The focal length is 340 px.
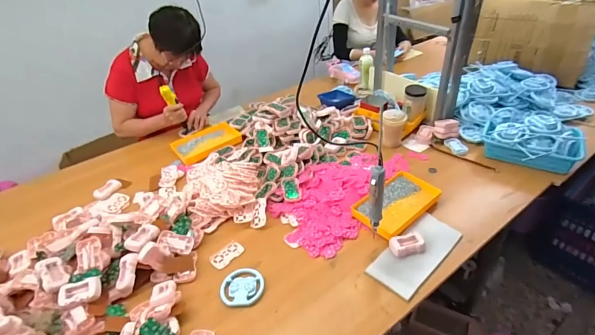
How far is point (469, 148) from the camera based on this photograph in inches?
46.78

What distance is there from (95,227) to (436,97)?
1185 mm

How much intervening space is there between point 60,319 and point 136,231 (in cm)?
25.0

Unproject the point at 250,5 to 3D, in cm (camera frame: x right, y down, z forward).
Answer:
(-36.0, -126.5, 264.5)

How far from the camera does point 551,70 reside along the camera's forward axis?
146.5 centimetres

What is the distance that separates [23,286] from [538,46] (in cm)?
202.7

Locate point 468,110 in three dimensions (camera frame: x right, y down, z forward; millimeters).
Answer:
(666, -223, 1276)

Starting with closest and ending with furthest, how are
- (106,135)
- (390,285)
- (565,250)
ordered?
(390,285) → (565,250) → (106,135)

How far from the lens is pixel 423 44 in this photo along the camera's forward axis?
2.046 meters

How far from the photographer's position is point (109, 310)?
2.663 ft

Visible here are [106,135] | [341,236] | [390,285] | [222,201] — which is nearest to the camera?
[390,285]

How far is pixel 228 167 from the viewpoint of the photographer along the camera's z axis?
116.1cm

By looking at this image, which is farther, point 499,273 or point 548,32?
point 499,273

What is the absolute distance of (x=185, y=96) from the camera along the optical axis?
153.0 centimetres

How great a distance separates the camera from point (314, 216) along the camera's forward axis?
0.980 metres

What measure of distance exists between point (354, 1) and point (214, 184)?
146.2 cm

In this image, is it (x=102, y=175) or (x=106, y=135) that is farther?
(x=106, y=135)

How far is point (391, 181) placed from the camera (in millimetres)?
1049

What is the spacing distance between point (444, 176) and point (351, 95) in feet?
2.147

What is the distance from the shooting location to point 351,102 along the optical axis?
60.40 inches

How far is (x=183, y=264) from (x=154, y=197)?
1.027ft

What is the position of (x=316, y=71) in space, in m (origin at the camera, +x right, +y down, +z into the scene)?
(0.148, -0.742, 2.580)
